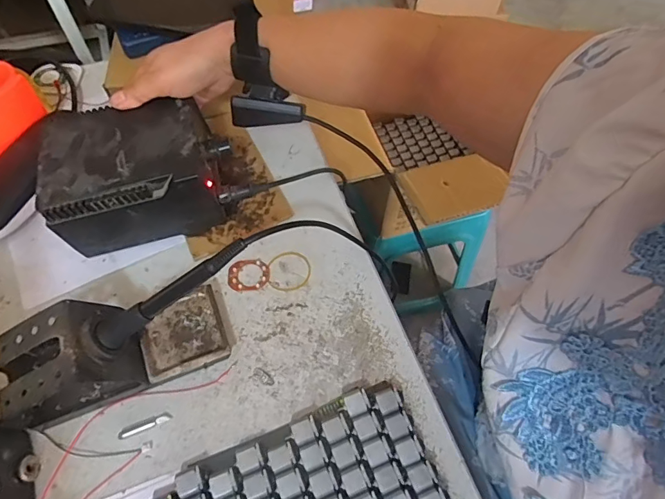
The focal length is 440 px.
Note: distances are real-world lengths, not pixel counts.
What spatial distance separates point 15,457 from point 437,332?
42.4 cm

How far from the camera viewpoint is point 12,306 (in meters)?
0.408

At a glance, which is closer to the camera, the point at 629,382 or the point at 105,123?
the point at 629,382

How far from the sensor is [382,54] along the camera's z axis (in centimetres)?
35.3

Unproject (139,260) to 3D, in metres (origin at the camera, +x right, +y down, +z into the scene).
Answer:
(-0.189, 0.011, 0.431)

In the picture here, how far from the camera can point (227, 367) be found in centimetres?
38.6

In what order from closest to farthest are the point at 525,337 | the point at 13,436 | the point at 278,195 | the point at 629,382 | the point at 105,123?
1. the point at 629,382
2. the point at 525,337
3. the point at 13,436
4. the point at 105,123
5. the point at 278,195

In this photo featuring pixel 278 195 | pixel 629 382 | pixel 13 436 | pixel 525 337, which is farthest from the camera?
pixel 278 195

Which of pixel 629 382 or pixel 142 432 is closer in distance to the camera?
pixel 629 382

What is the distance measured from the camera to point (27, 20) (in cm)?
170.8

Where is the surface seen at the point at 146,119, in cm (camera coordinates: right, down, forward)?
(-16.8, -11.7, 39.9)

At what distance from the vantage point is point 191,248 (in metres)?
0.438

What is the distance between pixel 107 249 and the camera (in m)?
0.426

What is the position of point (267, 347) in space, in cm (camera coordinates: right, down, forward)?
(-5.8, 8.8, 39.5)

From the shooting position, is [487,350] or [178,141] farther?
[178,141]

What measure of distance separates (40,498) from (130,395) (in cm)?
9.3

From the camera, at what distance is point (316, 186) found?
0.476 m

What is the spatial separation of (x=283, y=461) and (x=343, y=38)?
1.104 feet

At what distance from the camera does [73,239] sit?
0.401 meters

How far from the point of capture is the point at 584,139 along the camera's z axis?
0.199 metres

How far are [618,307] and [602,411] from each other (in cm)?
5.5

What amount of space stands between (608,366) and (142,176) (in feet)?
1.162

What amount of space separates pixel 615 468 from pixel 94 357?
1.107ft
